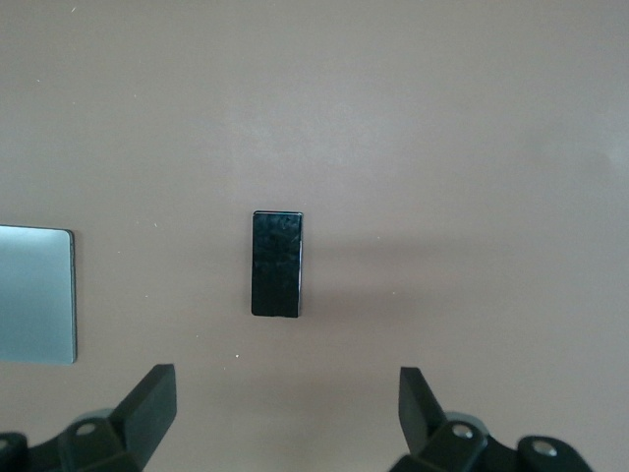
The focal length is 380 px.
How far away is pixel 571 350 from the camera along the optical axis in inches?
22.55

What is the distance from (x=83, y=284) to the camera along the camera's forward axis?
0.577 meters

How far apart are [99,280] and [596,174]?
0.748 m

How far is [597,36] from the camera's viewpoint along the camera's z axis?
1.691ft

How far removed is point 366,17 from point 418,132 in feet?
0.565

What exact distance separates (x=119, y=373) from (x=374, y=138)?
1.747 feet

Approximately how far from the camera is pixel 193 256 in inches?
22.39

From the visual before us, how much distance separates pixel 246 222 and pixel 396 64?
12.14 inches

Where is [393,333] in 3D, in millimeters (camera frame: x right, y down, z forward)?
(116, 146, 576)

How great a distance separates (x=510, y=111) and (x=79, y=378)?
0.765 m

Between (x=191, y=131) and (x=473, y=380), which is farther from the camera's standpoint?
(x=473, y=380)

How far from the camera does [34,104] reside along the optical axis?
0.544 m

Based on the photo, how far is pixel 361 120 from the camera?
0.537m

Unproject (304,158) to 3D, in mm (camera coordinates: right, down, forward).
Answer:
(-18, -113, 546)

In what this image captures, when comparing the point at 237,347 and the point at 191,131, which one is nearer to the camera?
the point at 191,131

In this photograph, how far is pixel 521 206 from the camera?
0.547 meters

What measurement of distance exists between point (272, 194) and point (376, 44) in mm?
253

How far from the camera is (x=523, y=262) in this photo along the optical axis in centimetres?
55.7

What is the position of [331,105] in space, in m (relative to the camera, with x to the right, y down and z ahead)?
(0.021, -0.186, 0.535)

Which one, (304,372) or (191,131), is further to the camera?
(304,372)

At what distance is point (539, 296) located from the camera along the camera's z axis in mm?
563
